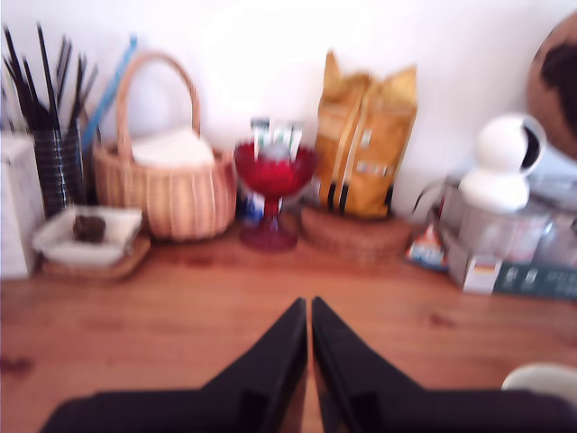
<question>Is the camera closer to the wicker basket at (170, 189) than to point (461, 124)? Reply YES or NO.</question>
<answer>YES</answer>
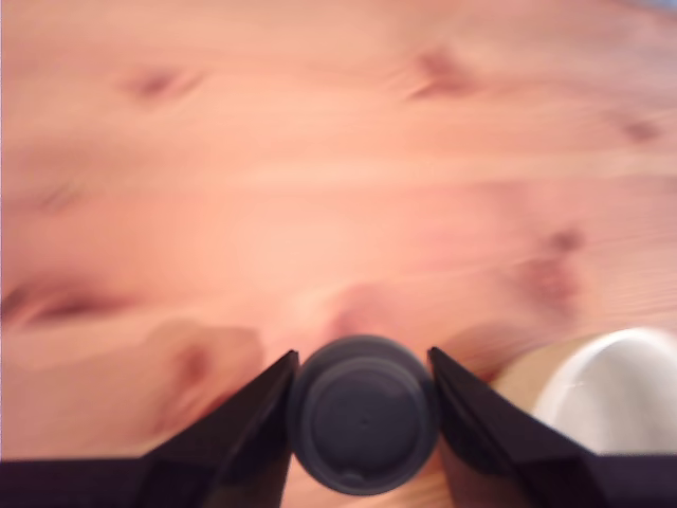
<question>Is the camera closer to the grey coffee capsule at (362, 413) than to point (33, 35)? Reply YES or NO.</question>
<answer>YES</answer>
